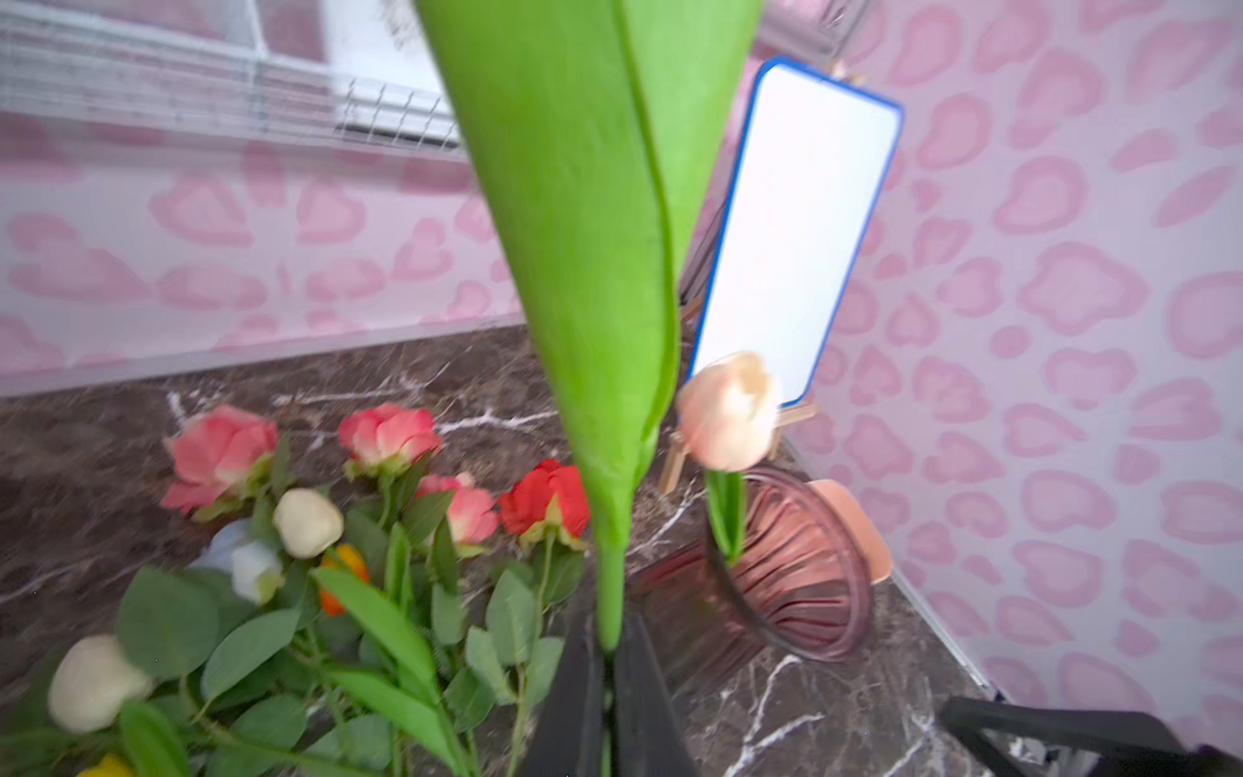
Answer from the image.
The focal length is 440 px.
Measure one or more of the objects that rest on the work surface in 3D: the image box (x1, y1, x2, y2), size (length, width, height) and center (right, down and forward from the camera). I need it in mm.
- pink flower: [161, 405, 278, 513], [63, 53, 57], [-298, 55, 319] mm
- pink flower: [339, 403, 442, 477], [79, 43, 65], [-200, 50, 370] mm

